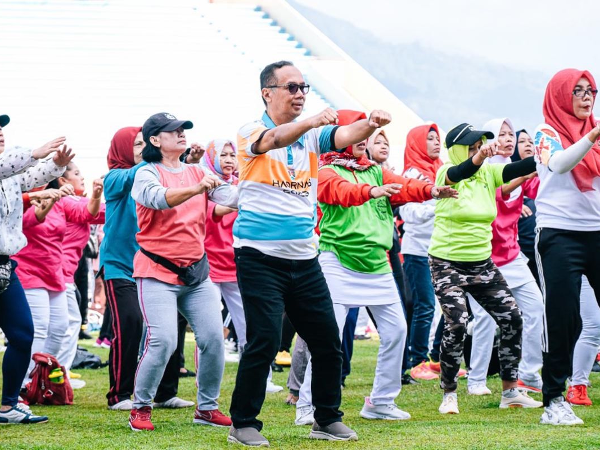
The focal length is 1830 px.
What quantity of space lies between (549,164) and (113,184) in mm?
4082

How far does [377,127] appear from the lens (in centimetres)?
959

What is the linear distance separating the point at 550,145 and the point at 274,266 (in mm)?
2014

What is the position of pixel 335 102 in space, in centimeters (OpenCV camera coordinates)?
(107, -371, 5519)

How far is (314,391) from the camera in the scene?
11119 millimetres

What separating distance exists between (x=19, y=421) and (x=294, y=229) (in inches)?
123

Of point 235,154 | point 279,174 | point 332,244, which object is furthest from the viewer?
point 235,154

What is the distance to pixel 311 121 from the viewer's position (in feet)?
31.2

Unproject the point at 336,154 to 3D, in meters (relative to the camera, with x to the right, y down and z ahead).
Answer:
(0.27, -0.51, 13.37)

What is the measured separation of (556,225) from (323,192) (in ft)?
6.24

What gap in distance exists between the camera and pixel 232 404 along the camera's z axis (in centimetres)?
1080

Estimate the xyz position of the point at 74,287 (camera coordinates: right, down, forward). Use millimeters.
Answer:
(-2316, 638, 18806)

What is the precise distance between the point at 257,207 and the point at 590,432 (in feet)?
7.90

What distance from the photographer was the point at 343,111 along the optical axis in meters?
12.9

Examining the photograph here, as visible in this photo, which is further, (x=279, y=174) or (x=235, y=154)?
(x=235, y=154)

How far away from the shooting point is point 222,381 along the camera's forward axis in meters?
18.3

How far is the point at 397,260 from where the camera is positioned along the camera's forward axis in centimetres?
1926

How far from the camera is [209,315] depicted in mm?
12398

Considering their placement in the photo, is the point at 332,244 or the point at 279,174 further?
the point at 332,244

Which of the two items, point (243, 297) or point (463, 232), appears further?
point (463, 232)

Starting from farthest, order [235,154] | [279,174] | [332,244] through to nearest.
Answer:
[235,154]
[332,244]
[279,174]

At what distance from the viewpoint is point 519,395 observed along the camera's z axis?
550 inches

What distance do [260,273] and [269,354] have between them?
0.48m
